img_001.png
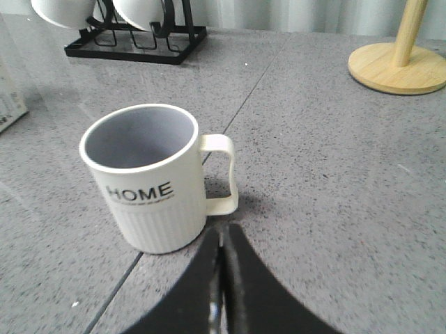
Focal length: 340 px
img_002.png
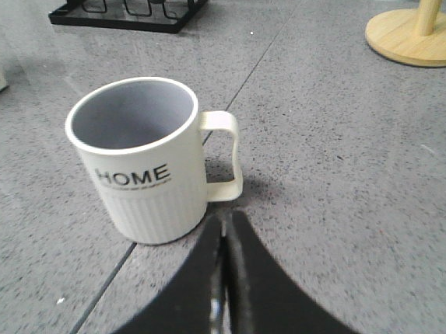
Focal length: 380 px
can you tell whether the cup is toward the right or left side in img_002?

Left

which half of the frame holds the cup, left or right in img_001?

Left

